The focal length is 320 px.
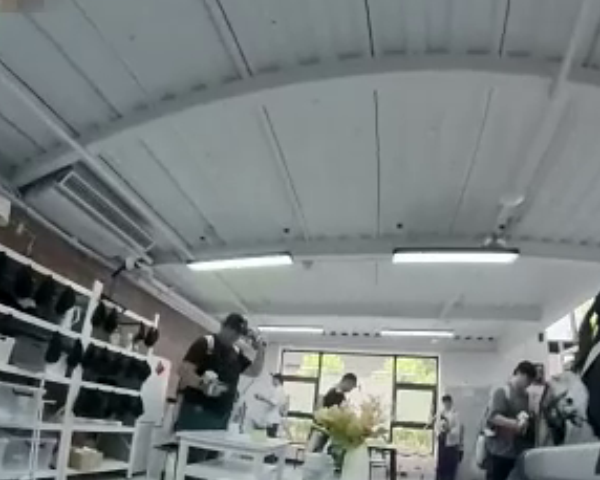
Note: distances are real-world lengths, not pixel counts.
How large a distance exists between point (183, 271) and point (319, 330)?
8.389 feet

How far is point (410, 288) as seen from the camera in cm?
443.3

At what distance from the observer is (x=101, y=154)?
2543 mm

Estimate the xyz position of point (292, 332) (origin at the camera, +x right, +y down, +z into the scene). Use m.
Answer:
(-0.119, 1.675, 5.624)

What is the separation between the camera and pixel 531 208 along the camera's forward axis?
2723mm

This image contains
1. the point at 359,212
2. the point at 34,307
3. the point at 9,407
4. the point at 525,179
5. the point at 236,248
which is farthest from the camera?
the point at 236,248

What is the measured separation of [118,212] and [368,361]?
455.1 centimetres

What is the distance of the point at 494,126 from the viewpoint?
2149mm

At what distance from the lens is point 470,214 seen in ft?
9.722

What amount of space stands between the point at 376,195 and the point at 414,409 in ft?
13.371

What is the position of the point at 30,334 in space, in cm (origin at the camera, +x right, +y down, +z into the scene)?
(-219.7, 62.1, 195.4)

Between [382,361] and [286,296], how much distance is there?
211.1 cm

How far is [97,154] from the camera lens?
253.9 cm

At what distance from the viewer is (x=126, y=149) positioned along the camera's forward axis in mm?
2539

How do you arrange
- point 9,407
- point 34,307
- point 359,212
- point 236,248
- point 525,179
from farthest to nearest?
point 236,248, point 359,212, point 525,179, point 34,307, point 9,407

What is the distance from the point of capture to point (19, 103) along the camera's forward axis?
195.6cm

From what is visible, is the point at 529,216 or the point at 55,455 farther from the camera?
the point at 529,216

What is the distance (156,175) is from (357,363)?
4.402m

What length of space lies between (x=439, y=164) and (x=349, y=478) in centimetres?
245.6

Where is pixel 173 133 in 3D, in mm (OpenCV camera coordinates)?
(-953, -875, 2421)

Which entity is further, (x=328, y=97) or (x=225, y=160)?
(x=225, y=160)

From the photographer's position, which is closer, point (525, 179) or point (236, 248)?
point (525, 179)

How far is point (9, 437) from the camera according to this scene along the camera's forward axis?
1.442 m
